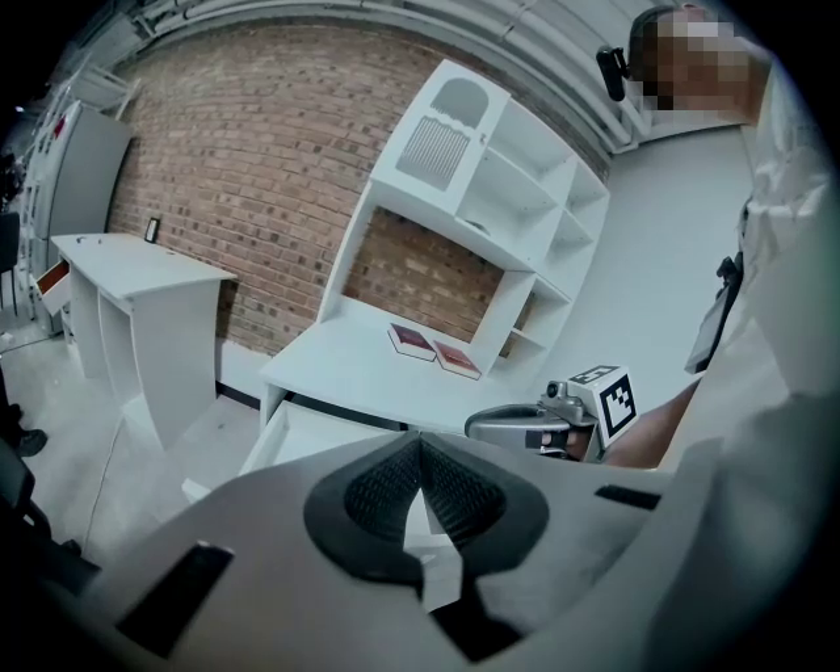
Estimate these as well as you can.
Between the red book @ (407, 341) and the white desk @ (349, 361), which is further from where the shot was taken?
the red book
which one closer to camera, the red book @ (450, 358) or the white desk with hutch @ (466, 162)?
the white desk with hutch
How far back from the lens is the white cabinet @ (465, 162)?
53.6 cm
